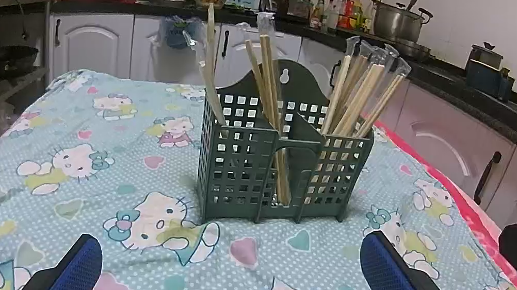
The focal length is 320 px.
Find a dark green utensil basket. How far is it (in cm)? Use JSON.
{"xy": [237, 170], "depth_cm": 30.5}
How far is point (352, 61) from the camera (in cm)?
36.2
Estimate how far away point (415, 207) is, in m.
0.40
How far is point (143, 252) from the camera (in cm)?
26.4
